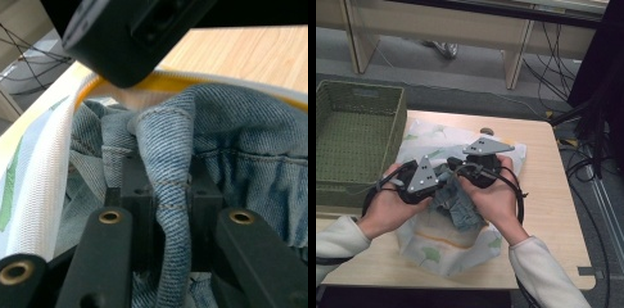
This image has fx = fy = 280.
### Order point (206, 121) and point (283, 68) by distance to the camera: which is closest?
point (206, 121)

### When you look at this picture and think about how far things are from the camera, which would you say is nearer, the jeans at (249, 159) or point (165, 41)?
point (165, 41)

### depth of point (143, 171)
Give it in cm.
8.7

### What depth does the camera see point (150, 222) at? Give it in cm.
7.8

### Quick one: depth of point (118, 220)? Give it in cm.
6.8

### What is the distance between the camera and point (193, 95)? Give it in cm.
8.8

